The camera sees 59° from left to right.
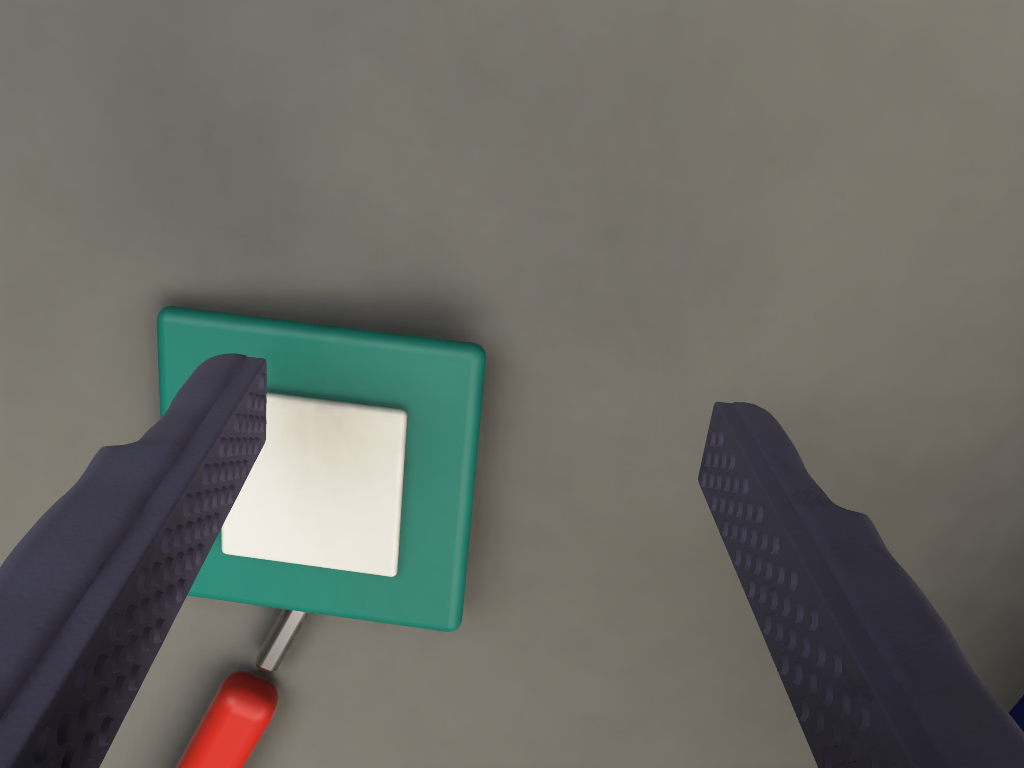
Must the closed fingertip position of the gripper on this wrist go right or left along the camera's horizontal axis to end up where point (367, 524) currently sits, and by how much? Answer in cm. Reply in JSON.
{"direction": "left", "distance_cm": 2.7}

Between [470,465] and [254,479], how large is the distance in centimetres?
4.7

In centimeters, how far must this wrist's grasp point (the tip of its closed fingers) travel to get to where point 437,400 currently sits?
2.5

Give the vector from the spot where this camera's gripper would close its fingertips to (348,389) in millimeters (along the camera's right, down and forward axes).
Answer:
(-30, -6, 23)

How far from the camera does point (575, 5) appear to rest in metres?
0.173

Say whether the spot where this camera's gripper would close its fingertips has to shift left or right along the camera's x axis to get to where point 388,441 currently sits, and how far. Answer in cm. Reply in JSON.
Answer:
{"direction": "left", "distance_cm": 2.2}

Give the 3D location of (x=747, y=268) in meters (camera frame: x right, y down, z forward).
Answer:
(0.050, -0.025, 0.194)

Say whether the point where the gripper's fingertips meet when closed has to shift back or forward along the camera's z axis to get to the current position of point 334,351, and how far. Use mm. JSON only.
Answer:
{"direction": "forward", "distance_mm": 20}

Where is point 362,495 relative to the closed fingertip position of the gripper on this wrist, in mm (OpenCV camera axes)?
(-28, 17, 28)

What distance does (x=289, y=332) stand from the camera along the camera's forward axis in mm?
188

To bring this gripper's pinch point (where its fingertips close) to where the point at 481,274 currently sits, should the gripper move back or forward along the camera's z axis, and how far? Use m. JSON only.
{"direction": "forward", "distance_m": 0.025}

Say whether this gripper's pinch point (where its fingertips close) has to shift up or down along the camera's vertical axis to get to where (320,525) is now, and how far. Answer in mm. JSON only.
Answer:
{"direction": "down", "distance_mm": 24}

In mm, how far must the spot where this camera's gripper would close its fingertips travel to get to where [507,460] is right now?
45

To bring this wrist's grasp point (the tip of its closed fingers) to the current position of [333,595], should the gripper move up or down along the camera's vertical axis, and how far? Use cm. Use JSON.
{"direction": "down", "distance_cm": 4.1}

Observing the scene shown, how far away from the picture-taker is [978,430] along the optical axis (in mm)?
210

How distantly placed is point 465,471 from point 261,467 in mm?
44

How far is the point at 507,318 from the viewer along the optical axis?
19.7cm

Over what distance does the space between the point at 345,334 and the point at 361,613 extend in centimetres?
6.6

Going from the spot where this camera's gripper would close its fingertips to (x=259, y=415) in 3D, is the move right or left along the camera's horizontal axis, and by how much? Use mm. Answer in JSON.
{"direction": "left", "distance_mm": 40}

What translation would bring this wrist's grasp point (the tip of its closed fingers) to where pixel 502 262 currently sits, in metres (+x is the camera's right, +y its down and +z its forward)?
(0.002, -0.032, 0.024)
